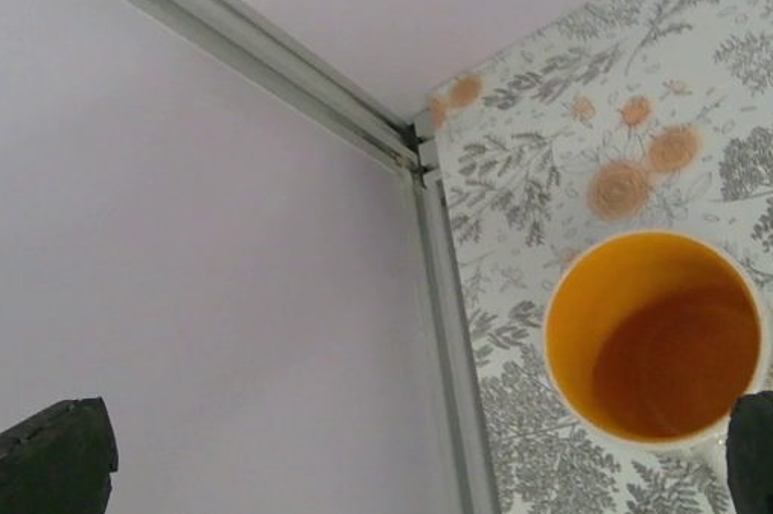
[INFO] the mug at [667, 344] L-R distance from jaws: 134 millimeters right
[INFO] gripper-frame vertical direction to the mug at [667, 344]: down
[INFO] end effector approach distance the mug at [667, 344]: 210 millimeters
